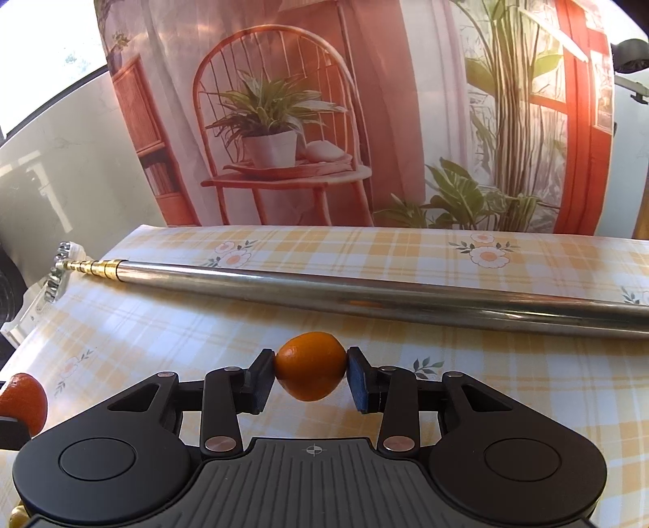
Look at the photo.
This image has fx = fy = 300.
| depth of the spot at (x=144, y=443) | 1.9 inches |
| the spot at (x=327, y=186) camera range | 25.3 inches |
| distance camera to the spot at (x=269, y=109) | 22.3 inches |
